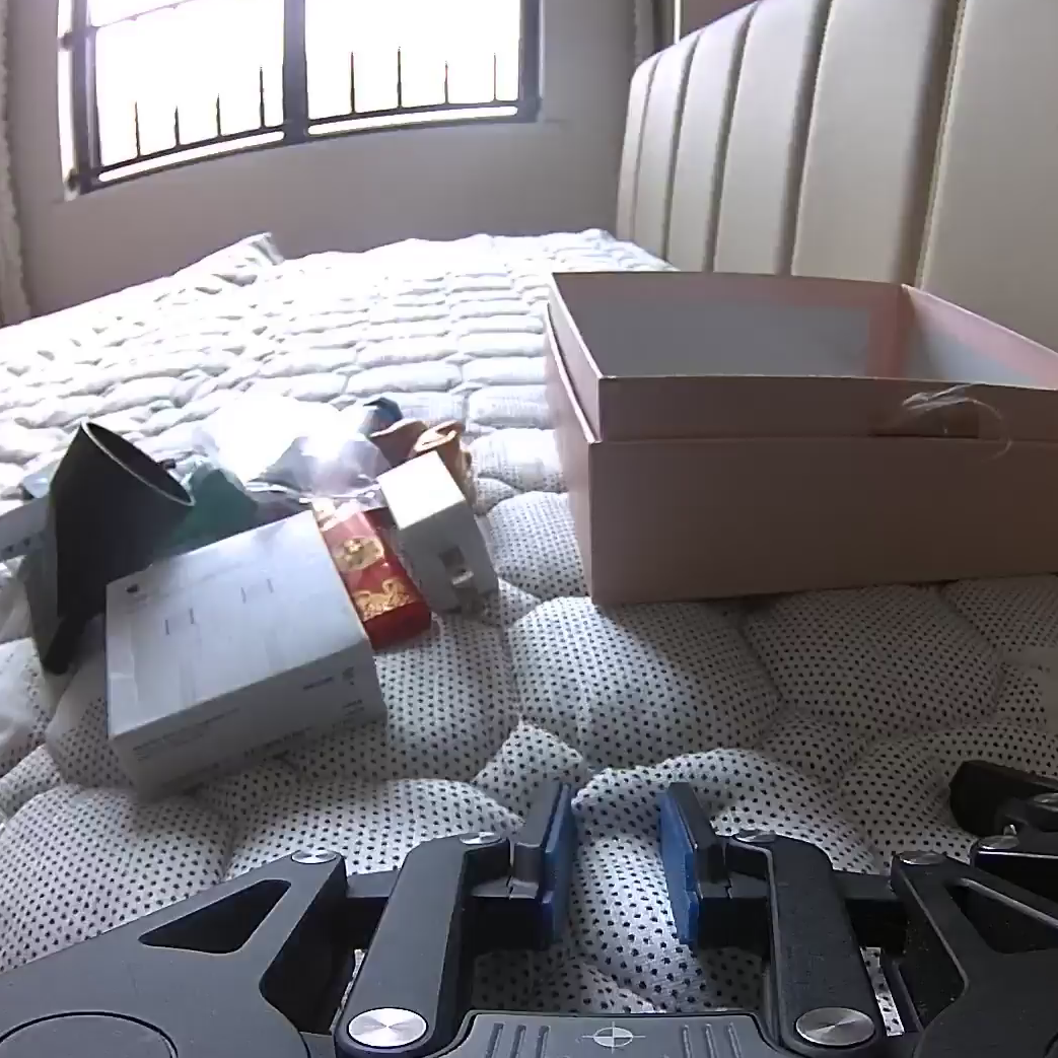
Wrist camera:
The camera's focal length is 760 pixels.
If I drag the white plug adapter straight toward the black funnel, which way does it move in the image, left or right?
left
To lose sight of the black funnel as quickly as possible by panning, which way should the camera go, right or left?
right
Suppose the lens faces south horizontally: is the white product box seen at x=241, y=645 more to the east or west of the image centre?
east
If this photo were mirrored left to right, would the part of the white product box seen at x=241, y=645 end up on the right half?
yes
